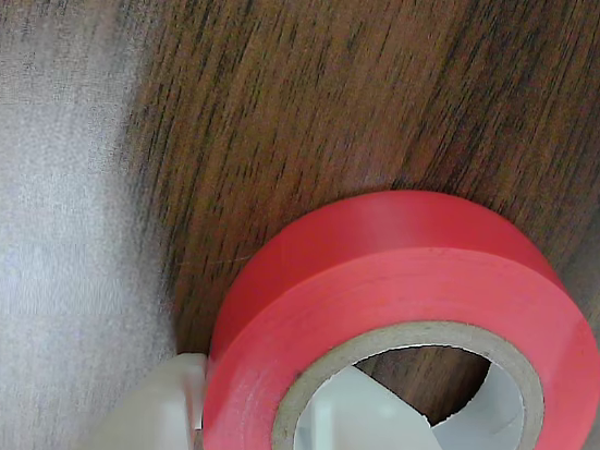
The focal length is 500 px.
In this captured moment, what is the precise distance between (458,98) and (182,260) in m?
0.075

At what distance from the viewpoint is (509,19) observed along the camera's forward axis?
0.098 metres

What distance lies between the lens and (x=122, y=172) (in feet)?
0.348

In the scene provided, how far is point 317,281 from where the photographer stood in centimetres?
9.1

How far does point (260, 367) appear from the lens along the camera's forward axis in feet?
0.316

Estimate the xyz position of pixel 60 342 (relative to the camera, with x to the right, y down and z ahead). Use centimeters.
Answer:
(-6.7, 3.3, 12.3)

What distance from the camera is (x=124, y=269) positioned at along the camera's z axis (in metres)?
0.116

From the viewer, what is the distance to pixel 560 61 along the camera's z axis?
0.338 feet

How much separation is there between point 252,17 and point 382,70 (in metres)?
0.030

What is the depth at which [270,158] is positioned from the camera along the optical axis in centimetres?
10.8

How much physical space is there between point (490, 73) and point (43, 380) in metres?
0.149

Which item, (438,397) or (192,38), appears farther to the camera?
(438,397)

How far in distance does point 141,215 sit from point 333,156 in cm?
4.6

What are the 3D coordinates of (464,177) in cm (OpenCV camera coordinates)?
(3.9, -1.1, 11.3)

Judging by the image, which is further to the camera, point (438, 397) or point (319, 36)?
point (438, 397)

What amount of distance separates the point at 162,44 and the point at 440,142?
0.214 feet

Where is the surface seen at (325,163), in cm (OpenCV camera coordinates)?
(0.6, -1.3, 10.9)

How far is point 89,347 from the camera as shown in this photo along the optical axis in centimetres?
12.5

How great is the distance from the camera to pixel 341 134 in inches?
4.21

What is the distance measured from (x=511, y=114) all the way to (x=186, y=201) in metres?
0.079
